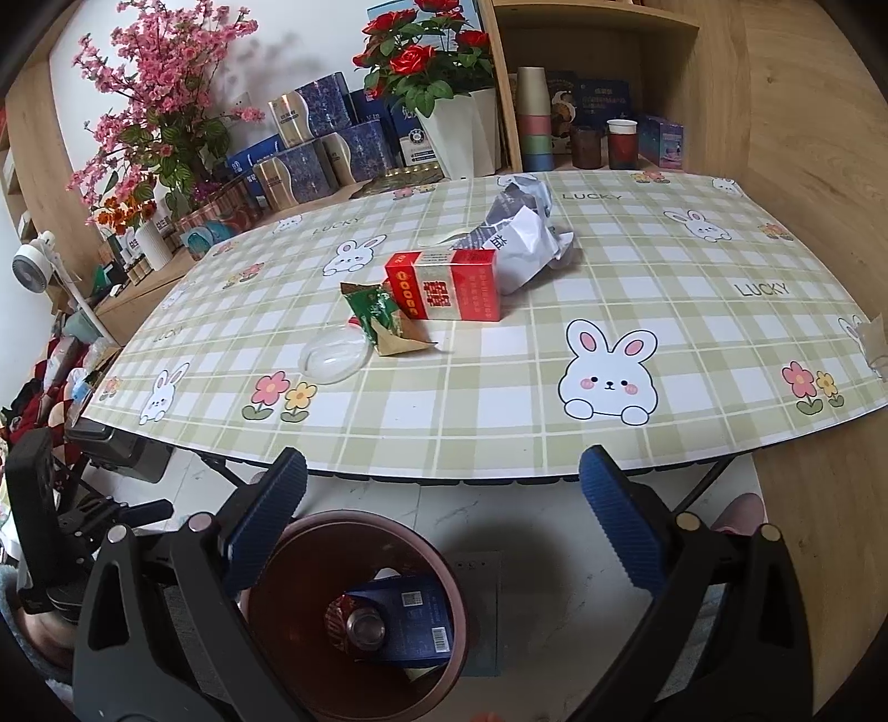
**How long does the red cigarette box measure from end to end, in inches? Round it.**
The estimated length of the red cigarette box is 3 inches.

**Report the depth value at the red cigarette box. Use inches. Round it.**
Along the camera's viewing axis, the red cigarette box is 11 inches out.

